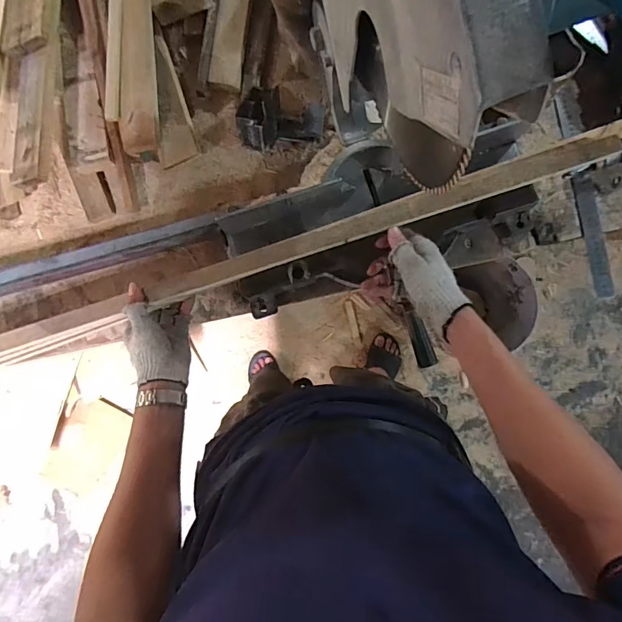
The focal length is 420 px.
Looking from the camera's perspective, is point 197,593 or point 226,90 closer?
point 197,593

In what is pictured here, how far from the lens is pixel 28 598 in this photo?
1383mm

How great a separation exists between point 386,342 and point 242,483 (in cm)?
103.0

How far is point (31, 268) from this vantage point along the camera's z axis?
61.7 centimetres

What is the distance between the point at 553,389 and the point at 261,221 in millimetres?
1210

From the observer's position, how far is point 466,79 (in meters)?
0.23

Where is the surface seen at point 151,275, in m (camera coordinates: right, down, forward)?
(-0.257, -0.057, 0.676)

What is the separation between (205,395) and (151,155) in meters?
0.91

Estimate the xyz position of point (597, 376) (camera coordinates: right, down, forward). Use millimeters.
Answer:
(933, 213, 1361)

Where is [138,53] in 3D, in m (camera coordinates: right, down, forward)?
(-0.246, -0.366, 0.593)

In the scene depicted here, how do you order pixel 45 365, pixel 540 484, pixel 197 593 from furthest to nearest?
pixel 45 365, pixel 540 484, pixel 197 593

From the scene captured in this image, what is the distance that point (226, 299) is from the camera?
2.209 ft

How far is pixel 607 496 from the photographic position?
0.37 m

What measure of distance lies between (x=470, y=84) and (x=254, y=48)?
0.56 m

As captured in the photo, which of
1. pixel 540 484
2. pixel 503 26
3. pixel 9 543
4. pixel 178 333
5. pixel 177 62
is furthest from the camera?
pixel 9 543

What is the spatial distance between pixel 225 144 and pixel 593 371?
4.423 feet

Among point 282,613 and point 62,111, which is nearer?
point 282,613

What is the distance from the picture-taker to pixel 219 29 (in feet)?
2.12

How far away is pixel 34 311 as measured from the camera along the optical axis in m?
0.67

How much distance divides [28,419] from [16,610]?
25.36 inches

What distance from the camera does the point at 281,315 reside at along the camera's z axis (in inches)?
54.50

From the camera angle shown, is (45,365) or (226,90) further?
(45,365)

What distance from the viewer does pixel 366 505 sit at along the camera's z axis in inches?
12.01
